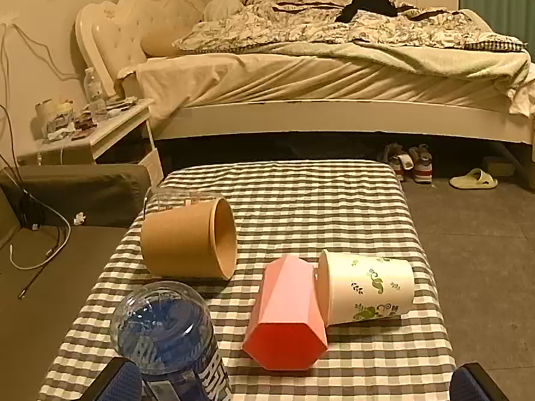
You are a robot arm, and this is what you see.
If the cluttered nightstand @ 88,135 and the white leaf-print cup @ 367,289 were slid sideways until both sat on one line of sight from the camera, which would be hidden behind the other, the cluttered nightstand @ 88,135 or the white leaf-print cup @ 367,289?
Options: the cluttered nightstand | the white leaf-print cup
=> the cluttered nightstand
Suppose the lens is sharp at the distance of the pink faceted cup @ 289,315. Is the cluttered nightstand @ 88,135 blurry from being behind the focus or in front of the focus?
Options: in front of the focus | behind the focus
=> behind the focus
To stop the pink faceted cup @ 289,315 from being pushed sideways into the brown paper cup @ 190,247, which side of the pink faceted cup @ 289,315 should a stopper go on, left or right, as the camera sees it?
Options: left | right
=> left
If sunlight bounced off a mirror at the cluttered nightstand @ 88,135 and landed on the brown paper cup @ 190,247, which way in the frame would the reflected light travel, right or left?
Options: right | left
=> right
If a level laser beam moves upward across the image from its bottom, which of the brown paper cup @ 190,247 or the pink faceted cup @ 289,315 does it cross first?
Options: the pink faceted cup | the brown paper cup
=> the pink faceted cup
